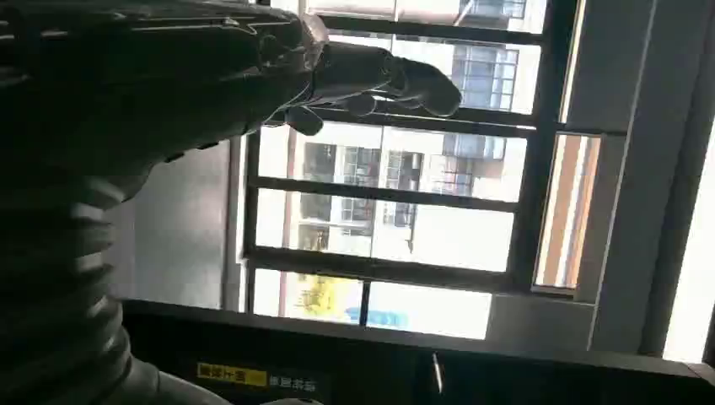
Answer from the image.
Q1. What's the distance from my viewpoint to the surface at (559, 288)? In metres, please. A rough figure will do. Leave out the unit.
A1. 2.57

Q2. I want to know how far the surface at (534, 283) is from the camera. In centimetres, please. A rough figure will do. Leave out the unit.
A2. 260

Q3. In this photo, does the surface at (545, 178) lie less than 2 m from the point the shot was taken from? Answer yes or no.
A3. No.

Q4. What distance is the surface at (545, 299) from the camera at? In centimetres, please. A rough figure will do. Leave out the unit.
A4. 251

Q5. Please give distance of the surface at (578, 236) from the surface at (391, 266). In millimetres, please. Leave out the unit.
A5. 1355

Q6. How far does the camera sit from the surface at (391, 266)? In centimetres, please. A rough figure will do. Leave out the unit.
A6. 280

